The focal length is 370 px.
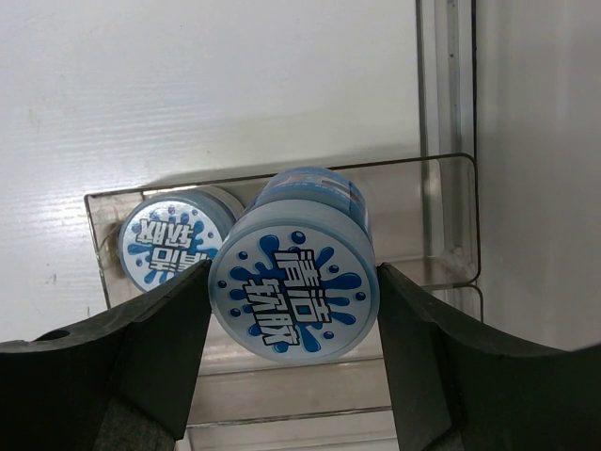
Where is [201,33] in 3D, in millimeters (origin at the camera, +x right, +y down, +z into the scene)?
(-69, -134, 256)

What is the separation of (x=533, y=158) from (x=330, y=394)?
0.23 m

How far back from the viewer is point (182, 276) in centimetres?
12.5

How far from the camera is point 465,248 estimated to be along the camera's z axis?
0.27 m

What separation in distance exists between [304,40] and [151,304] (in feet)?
0.72

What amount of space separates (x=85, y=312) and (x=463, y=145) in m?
0.32

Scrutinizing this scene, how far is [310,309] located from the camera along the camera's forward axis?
134mm

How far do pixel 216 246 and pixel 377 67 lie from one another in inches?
6.52

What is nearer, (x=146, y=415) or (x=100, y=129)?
(x=146, y=415)

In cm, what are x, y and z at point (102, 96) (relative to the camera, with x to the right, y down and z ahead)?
(-14.3, -9.3, 26.6)

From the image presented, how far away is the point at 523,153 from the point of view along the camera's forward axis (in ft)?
0.81

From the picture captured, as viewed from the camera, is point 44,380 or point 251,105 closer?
point 44,380

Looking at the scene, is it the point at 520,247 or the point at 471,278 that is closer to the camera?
the point at 471,278

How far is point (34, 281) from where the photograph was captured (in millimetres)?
294

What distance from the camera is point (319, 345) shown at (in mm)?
140

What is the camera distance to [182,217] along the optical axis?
206 millimetres

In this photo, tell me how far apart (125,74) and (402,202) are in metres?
0.22

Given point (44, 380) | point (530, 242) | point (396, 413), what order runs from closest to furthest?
point (44, 380) → point (396, 413) → point (530, 242)

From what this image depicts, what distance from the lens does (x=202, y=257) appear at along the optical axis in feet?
0.69

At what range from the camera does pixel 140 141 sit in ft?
0.89

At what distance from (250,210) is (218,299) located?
35 millimetres

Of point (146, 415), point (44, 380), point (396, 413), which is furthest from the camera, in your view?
point (396, 413)

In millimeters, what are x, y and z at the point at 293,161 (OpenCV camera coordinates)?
(-5, -47, 270)
